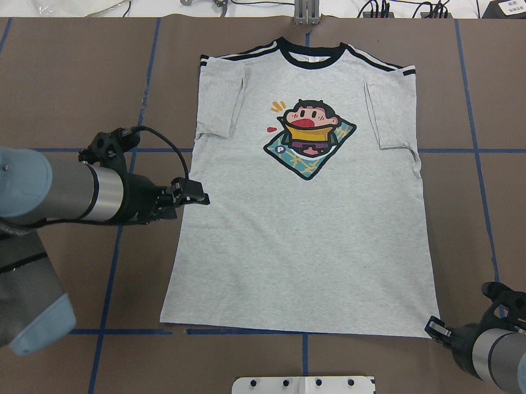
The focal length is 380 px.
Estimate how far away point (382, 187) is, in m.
0.86
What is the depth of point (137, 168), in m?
0.88
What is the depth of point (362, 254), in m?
0.81
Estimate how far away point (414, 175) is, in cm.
87.3
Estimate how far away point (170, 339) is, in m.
0.75
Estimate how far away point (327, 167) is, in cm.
87.8
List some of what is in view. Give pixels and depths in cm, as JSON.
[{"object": "grey cartoon print t-shirt", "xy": [306, 157], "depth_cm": 88.5}, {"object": "aluminium frame post", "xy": [306, 11], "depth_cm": 99.0}]
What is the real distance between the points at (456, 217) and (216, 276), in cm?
53.3
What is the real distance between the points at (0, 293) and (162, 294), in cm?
33.0
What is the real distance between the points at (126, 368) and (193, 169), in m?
0.42
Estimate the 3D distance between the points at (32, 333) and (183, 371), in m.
0.32
